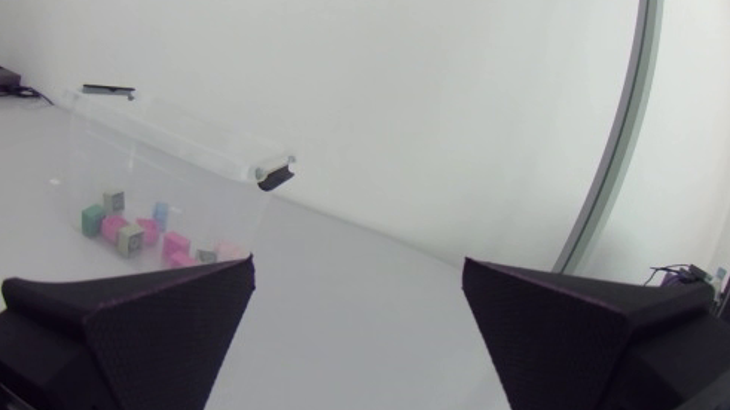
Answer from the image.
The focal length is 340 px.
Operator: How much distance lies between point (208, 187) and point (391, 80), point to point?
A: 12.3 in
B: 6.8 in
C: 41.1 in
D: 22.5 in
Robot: D
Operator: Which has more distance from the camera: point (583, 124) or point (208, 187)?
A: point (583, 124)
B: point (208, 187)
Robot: A
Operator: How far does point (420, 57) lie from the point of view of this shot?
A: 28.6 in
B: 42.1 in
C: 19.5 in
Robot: A
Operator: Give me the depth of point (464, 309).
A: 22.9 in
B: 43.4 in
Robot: A
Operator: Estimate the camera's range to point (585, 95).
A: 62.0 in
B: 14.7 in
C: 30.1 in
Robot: C
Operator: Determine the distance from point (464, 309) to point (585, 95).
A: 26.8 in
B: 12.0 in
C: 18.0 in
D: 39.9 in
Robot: A
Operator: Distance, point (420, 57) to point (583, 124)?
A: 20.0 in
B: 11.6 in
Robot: A
